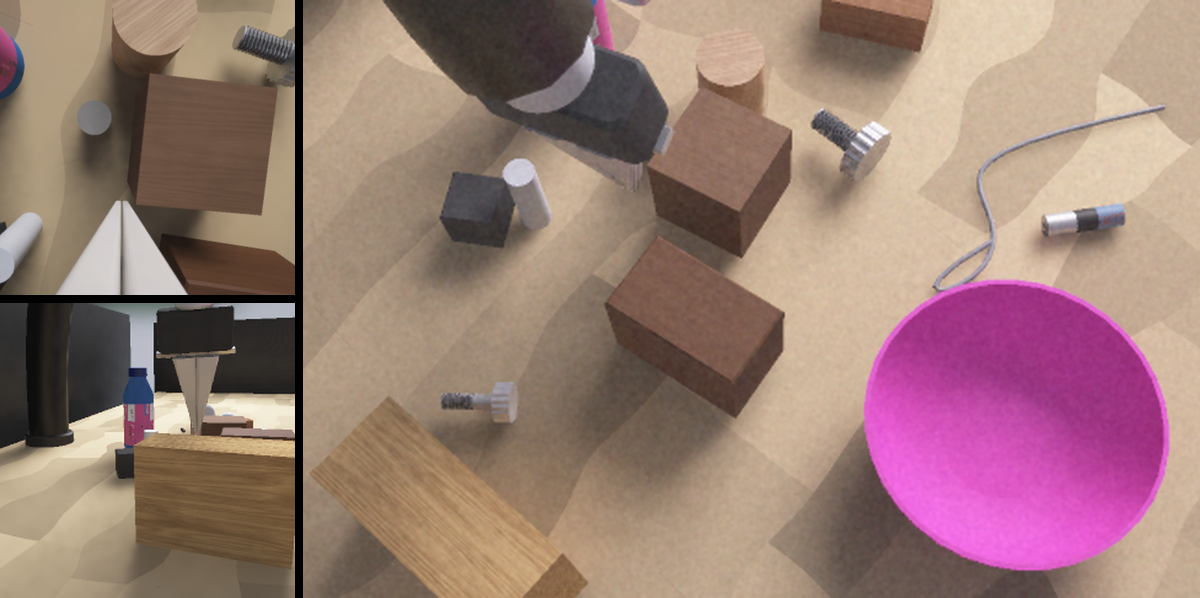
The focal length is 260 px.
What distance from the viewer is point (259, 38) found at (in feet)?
0.563

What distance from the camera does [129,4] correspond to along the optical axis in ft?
0.431

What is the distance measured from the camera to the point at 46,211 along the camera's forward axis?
183 millimetres

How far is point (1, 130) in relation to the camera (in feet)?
0.575

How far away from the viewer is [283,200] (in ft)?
0.685

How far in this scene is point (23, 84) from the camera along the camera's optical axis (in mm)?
176

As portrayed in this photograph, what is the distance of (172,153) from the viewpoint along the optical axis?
0.129 m

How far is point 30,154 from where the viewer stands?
0.588 ft

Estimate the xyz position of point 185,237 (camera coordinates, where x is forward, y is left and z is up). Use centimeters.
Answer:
(19.5, -2.7, -6.6)

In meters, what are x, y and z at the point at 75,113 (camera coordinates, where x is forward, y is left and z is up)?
(0.183, 0.052, 0.024)

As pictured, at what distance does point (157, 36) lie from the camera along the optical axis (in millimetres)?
134
